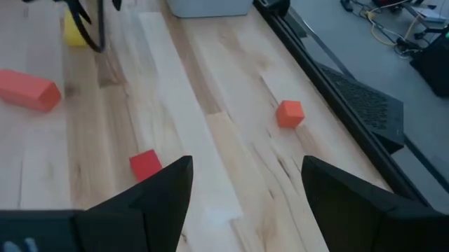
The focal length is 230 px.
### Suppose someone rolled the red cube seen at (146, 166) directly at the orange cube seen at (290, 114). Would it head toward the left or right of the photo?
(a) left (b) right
b

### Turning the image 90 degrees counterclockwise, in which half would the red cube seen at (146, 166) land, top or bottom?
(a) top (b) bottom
b

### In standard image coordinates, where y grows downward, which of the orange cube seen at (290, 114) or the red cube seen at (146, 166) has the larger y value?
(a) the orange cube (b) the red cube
b

